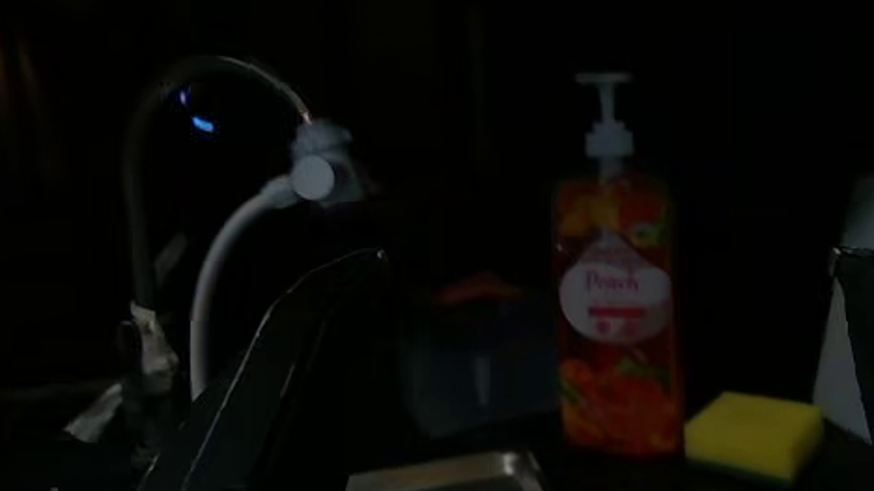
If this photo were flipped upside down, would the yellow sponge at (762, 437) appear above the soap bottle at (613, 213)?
Yes
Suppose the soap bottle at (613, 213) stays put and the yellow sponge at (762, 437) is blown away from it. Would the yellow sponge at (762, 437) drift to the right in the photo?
Yes
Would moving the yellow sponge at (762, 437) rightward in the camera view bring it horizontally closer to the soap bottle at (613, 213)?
No
